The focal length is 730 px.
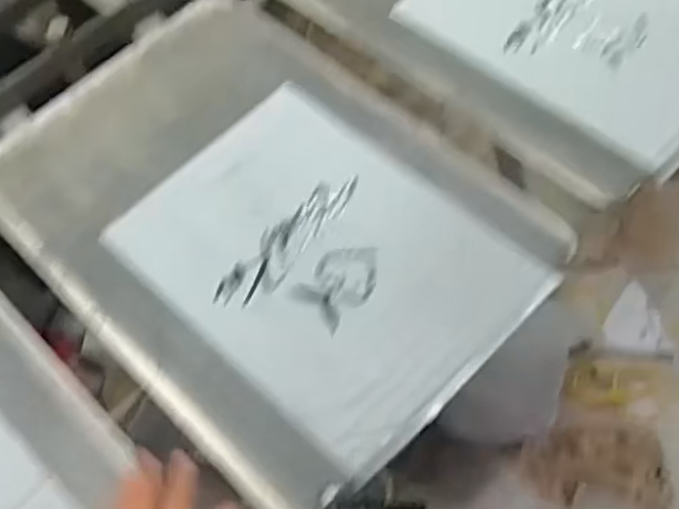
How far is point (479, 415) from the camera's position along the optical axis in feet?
4.459

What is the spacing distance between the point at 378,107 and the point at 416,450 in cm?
73.9

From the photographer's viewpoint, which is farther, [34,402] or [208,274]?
[208,274]

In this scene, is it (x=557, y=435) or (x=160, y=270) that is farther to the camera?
(x=557, y=435)

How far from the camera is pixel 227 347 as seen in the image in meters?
0.685

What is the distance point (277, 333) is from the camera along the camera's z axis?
2.284 ft

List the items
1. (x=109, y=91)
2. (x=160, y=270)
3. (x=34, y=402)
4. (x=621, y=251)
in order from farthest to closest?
1. (x=621, y=251)
2. (x=109, y=91)
3. (x=160, y=270)
4. (x=34, y=402)

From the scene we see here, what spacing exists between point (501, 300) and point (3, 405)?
48.0cm

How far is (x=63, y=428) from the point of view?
0.644m

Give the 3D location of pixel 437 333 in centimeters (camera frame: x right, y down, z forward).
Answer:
(9.1, 7.6, 69.1)

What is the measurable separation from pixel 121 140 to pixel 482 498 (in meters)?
0.950

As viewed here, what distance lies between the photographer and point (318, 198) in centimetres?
76.3

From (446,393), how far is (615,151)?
12.72 inches

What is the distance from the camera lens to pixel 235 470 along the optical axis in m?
0.630

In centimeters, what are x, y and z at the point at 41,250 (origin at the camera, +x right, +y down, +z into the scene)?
(-31.2, -0.3, 73.6)

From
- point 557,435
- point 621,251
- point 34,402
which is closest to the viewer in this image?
point 34,402

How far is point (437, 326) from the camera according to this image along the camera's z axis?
0.694 metres

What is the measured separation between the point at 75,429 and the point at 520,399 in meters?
0.939

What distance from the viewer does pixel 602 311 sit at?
59.97 inches

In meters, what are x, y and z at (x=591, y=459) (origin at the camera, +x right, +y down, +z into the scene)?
(0.465, 0.384, 1.371)

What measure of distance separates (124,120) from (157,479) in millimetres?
414

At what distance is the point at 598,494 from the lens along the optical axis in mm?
1345
